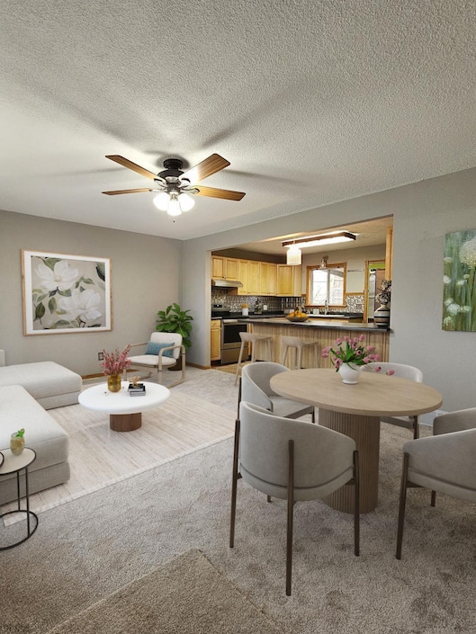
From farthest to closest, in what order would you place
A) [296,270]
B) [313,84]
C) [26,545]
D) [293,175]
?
[296,270] → [293,175] → [313,84] → [26,545]

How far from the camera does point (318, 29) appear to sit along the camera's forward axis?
1.55 m

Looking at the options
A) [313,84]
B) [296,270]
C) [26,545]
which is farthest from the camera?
[296,270]

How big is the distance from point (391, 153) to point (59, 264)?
15.4 feet

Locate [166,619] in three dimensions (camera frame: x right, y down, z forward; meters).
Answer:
(-0.29, 1.21, 1.25)

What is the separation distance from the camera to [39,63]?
1.72 m

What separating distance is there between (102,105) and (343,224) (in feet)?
9.96

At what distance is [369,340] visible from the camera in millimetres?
4131

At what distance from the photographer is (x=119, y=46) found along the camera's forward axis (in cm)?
163

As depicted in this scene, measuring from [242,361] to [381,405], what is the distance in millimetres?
5259

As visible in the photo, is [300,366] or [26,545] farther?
[300,366]

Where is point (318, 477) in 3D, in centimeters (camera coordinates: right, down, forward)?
(36, 74, 149)

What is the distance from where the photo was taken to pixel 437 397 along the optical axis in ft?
6.31

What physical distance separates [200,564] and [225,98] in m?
2.63

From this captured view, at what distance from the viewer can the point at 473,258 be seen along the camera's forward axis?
10.3ft

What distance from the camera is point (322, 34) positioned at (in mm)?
1581

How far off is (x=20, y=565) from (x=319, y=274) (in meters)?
7.91

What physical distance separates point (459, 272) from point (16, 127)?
396 cm

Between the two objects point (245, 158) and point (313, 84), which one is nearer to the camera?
point (313, 84)

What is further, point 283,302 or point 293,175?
point 283,302

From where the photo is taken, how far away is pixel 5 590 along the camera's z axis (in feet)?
4.49

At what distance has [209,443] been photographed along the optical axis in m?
2.91

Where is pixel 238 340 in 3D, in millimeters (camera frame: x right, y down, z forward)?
(-16, 510, 6898)
